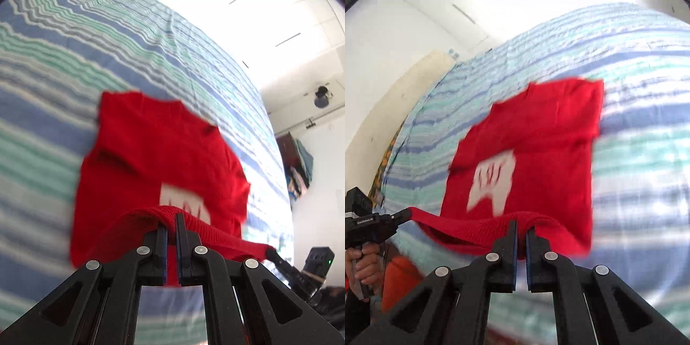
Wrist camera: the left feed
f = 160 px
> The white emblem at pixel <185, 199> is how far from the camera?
30.2 centimeters
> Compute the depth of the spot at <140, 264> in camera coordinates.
6.8 centimeters
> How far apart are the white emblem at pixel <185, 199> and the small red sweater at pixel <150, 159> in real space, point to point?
9.7 centimeters
